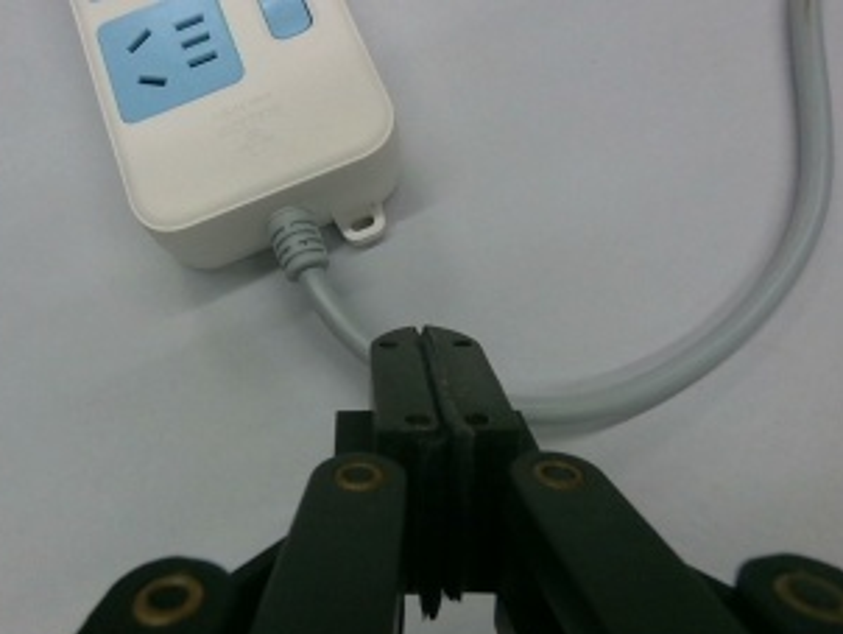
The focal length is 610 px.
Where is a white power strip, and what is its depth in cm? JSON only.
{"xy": [247, 104], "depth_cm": 15.4}
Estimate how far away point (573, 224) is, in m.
0.171
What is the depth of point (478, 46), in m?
0.187
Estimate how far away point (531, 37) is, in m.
0.187
